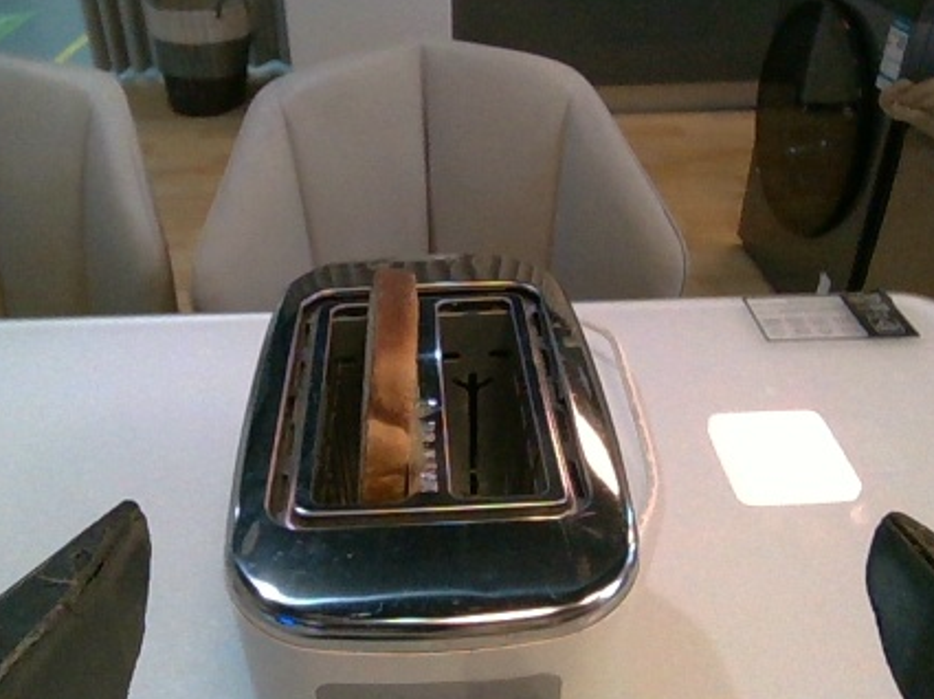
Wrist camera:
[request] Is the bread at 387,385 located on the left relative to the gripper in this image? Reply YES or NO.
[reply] YES.
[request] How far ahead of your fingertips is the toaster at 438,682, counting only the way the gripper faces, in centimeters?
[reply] 11.9 cm.
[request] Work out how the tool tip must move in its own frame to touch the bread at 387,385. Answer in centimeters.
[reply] 2.7 cm left, 11.7 cm down, 21.3 cm forward.
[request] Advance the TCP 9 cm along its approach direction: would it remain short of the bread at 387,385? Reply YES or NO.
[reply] YES.
